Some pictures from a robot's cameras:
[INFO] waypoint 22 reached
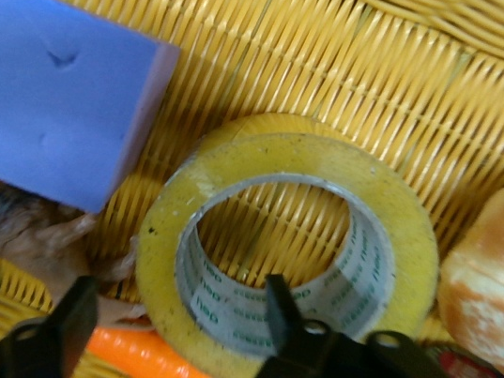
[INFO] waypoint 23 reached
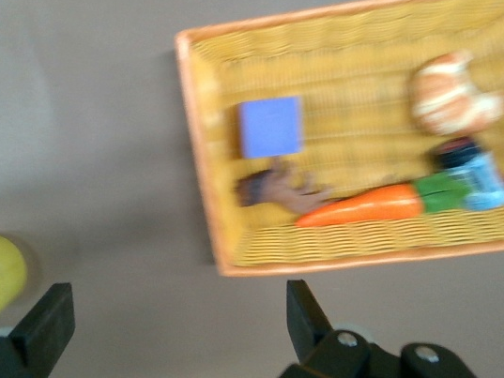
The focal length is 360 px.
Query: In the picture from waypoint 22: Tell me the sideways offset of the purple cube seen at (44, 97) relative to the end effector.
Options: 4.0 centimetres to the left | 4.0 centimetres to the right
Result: 4.0 centimetres to the left
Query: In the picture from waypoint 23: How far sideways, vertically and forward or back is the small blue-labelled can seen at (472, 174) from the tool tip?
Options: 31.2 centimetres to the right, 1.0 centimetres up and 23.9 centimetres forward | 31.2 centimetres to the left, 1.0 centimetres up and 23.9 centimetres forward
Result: 31.2 centimetres to the right, 1.0 centimetres up and 23.9 centimetres forward
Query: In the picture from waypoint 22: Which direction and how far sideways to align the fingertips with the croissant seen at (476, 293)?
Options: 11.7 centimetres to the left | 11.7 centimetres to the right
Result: 11.7 centimetres to the right
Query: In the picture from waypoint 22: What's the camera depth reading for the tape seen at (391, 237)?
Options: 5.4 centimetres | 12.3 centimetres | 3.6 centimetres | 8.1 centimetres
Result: 12.3 centimetres
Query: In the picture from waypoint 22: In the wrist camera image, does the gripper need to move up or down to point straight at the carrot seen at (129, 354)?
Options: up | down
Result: down
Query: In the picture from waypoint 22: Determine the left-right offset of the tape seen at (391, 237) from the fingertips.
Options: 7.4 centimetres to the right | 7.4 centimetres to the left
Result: 7.4 centimetres to the right
